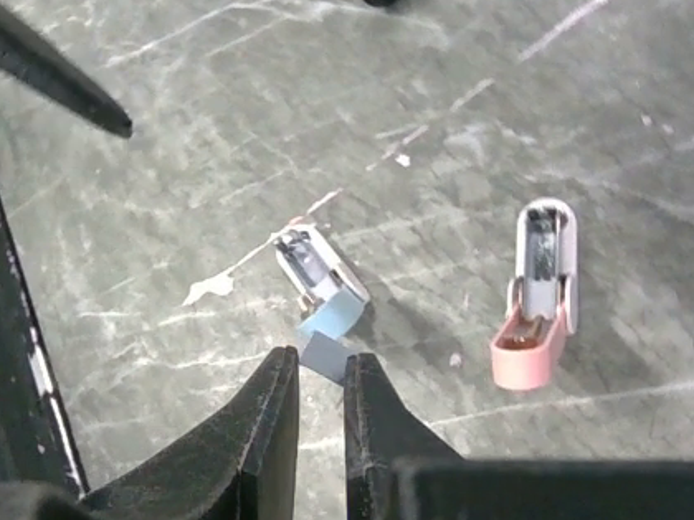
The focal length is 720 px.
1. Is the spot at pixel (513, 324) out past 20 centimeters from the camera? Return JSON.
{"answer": true}
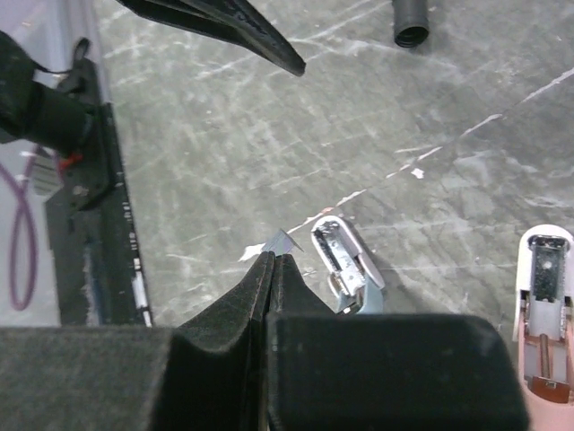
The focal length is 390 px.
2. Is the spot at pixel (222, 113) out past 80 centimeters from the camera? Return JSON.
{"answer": false}
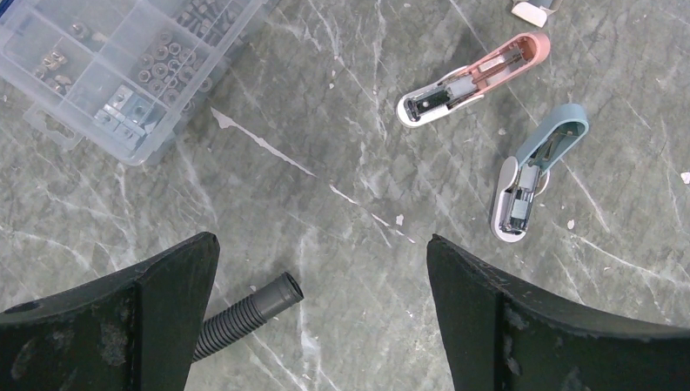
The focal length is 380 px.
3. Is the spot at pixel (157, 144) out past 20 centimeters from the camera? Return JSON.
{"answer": true}
